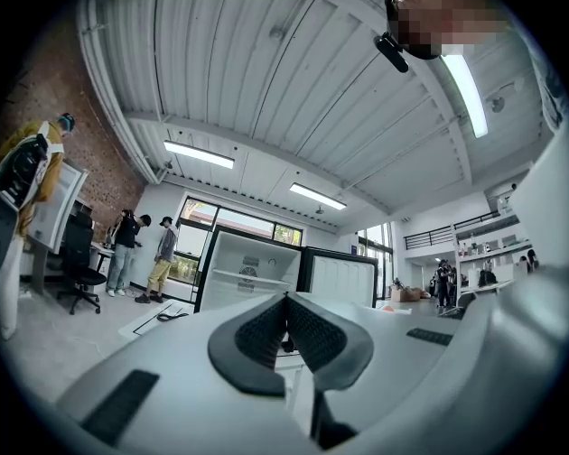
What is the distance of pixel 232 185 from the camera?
3049 millimetres

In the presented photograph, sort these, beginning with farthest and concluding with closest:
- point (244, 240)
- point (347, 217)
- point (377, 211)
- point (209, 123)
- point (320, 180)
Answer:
point (347, 217) > point (377, 211) > point (320, 180) > point (209, 123) > point (244, 240)

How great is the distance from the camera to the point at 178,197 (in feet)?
9.58

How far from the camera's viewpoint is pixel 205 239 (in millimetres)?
3181

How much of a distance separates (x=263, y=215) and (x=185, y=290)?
2648 mm

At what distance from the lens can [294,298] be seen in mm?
94

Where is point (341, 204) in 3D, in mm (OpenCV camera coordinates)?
(1101, -443, 2490)

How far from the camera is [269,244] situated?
57.9cm

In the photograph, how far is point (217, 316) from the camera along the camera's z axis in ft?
0.21

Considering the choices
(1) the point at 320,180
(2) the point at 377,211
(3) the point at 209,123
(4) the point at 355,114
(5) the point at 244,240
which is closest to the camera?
(5) the point at 244,240

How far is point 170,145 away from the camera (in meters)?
1.49

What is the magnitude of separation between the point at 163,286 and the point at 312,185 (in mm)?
3605

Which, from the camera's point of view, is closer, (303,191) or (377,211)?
(303,191)

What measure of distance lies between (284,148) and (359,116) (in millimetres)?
1108

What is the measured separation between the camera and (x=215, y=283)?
2.025ft

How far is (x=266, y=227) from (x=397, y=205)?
3397 mm

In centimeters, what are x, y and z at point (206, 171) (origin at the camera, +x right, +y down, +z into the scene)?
(-172.0, -122.8, 264.7)

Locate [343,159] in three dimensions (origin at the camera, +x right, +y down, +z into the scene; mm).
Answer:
(918, -1060, 1894)

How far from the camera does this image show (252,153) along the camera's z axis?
81.41 inches

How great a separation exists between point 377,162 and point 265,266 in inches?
87.68

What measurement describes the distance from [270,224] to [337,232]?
2.22m

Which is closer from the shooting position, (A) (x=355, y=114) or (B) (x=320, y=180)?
(A) (x=355, y=114)
